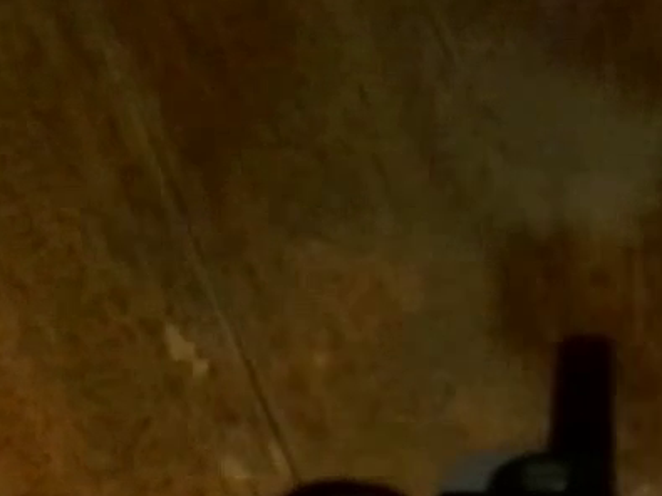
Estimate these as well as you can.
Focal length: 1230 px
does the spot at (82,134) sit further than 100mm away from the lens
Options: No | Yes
Yes
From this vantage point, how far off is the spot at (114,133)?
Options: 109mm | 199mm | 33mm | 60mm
199mm
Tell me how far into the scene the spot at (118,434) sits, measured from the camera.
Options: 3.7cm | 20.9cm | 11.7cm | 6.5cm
20.9cm
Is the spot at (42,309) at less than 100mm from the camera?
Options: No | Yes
No
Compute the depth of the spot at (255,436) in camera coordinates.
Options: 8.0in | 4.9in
8.0in
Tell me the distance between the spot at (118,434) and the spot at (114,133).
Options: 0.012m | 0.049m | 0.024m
0.049m
